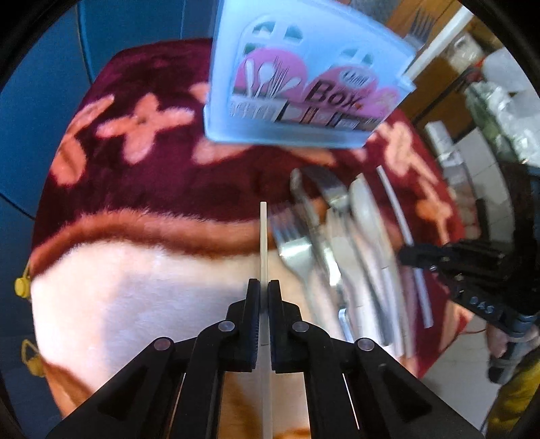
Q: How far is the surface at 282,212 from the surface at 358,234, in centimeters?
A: 6.9 centimeters.
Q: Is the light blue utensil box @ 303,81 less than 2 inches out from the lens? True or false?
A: False.
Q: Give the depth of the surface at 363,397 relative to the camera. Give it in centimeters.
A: 4.8 centimeters.
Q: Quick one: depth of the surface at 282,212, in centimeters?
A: 15.4 centimeters.
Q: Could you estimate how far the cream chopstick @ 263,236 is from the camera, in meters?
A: 0.140 meters.
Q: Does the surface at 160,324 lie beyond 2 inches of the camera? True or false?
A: True.
